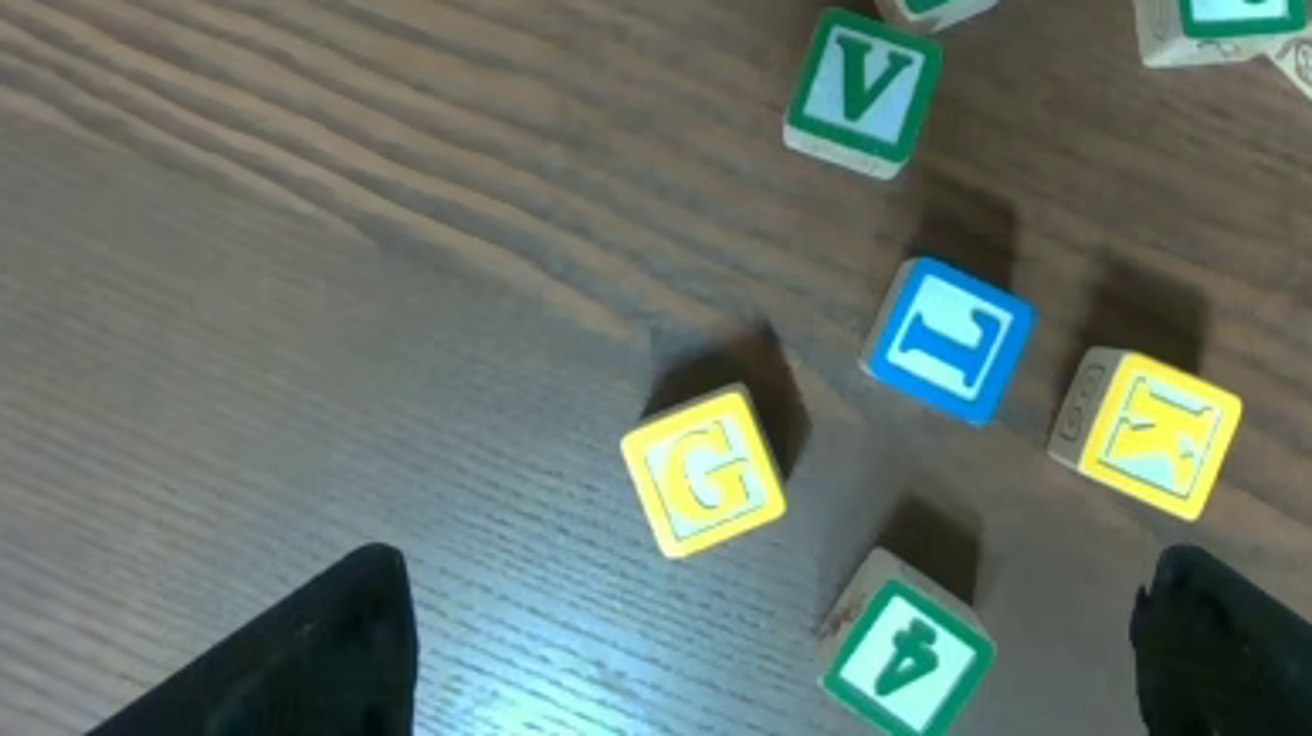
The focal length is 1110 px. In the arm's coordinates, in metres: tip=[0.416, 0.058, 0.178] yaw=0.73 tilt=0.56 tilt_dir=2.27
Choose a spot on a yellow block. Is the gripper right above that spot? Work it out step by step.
Yellow block: at (696, 452)
Where the gripper would land: (747, 444)
Error right in the picture ≈ -0.011 m
Error up in the picture ≈ -0.002 m
Picture right, in the arm's axes = (cos(yaw), sin(yaw)) = (cos(0.73), sin(0.73)) = (0.745, 0.667)
Picture up, in the arm's axes = (-sin(yaw), cos(yaw)) = (-0.667, 0.745)
Move = error right × picture right + error up × picture up = -0.011 × (0.745, 0.667) + (-0.002) × (-0.667, 0.745) = (-0.007, -0.009) m
Goal = tip + move = (0.416, 0.058) + (-0.007, -0.009) = (0.409, 0.049) m
Length of the move = √((-0.007)² + (-0.009)²) = 0.011 m
Lined up (within 0.02 m)? 0.011 < 0.02, so yes
